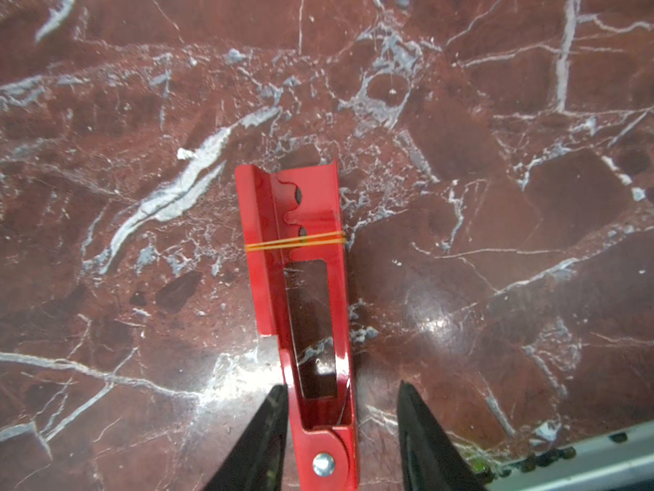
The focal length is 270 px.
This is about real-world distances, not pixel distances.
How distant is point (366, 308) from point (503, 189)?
0.09 meters

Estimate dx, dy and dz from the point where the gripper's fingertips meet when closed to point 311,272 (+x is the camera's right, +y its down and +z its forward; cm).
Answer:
(-1.4, -3.6, 5.2)

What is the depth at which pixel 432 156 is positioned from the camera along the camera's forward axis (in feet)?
0.46

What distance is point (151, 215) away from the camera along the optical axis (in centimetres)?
15.6

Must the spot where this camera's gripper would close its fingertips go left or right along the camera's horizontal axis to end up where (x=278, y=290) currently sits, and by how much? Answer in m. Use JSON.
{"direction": "left", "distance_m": 0.028}

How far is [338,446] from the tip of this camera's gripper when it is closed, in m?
0.04

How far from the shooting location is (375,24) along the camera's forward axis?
0.14 m

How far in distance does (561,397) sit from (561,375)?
0.036 feet

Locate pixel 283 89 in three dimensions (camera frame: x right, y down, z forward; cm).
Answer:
(-2.2, -7.6, 14.5)

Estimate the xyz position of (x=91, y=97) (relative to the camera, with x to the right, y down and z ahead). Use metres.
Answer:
(-0.128, -0.075, 0.156)

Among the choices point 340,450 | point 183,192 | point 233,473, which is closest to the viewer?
point 233,473

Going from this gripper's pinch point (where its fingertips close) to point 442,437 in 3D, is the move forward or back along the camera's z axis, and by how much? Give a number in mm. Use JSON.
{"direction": "back", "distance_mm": 27}

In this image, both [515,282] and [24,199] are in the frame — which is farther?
[24,199]

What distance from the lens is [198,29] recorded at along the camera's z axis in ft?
0.49

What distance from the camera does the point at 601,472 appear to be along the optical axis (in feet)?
0.45

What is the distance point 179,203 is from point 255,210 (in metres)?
0.06

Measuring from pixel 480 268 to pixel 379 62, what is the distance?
0.366 ft

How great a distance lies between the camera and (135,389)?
0.16 m

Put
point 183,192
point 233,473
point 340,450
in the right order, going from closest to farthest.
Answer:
point 233,473, point 340,450, point 183,192

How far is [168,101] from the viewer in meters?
0.15

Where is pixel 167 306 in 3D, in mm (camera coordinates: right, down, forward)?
(-87, 31, 157)

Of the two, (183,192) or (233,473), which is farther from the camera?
(183,192)

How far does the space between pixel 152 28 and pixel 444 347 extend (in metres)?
0.22

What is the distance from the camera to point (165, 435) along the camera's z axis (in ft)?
0.53

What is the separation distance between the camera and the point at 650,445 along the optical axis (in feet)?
0.44

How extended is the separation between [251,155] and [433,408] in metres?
0.16

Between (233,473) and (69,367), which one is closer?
(233,473)
